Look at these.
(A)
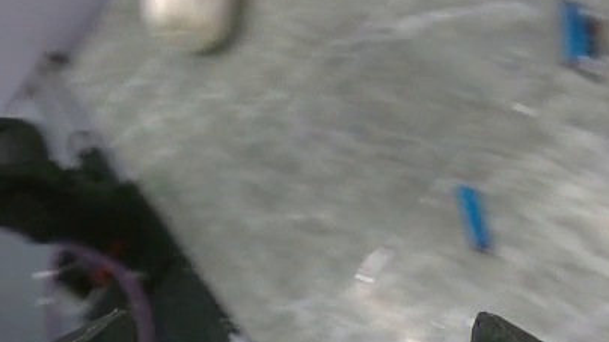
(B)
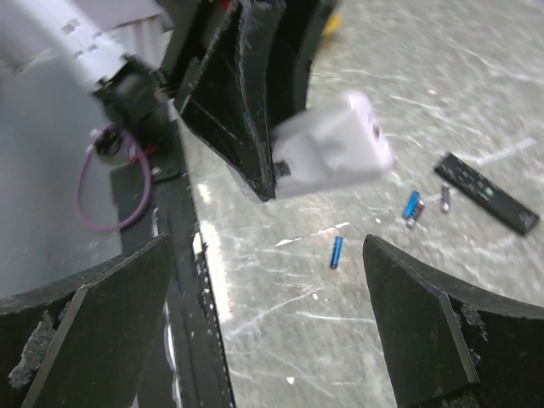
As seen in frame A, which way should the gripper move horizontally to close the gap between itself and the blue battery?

Right.

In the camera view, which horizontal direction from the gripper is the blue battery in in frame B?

Right.

